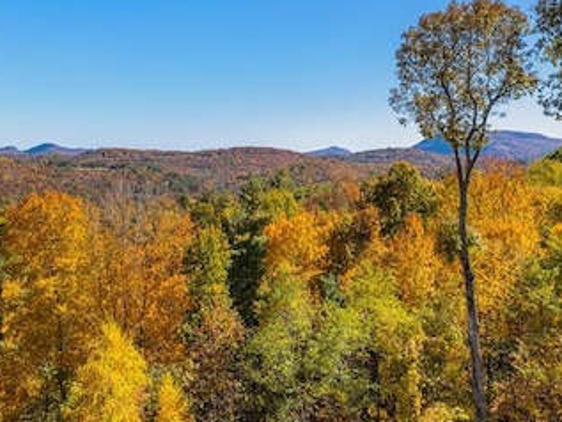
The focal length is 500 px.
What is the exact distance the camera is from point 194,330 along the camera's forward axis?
26071mm

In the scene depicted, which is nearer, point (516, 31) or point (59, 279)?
point (516, 31)

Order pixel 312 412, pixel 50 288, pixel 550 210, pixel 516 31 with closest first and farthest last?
pixel 516 31, pixel 50 288, pixel 312 412, pixel 550 210

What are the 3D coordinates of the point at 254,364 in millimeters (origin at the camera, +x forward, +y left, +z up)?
(22534, 1388, -6489)

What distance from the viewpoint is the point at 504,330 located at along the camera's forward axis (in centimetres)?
2360

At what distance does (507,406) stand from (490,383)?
37.2 inches

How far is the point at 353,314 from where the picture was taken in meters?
21.3

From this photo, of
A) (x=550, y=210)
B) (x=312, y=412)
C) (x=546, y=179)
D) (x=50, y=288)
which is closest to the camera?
(x=50, y=288)

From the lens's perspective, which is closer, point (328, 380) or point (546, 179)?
point (328, 380)

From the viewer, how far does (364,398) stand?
2158 cm

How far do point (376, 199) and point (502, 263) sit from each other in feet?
58.9

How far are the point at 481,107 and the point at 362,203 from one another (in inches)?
1153

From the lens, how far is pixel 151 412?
71.1 ft

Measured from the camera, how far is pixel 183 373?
25279mm

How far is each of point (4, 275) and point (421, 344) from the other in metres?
19.8

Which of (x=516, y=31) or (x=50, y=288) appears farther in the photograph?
(x=50, y=288)

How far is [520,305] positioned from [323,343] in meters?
8.45

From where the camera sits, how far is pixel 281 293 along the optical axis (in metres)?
23.1

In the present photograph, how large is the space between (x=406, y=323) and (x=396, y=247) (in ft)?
41.3

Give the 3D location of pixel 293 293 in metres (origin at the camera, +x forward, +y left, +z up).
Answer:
(23.22, -0.31, -3.56)

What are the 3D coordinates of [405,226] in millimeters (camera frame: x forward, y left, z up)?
(40214, -8827, -882)

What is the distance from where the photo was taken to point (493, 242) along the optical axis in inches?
1084

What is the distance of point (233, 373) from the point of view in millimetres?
24012
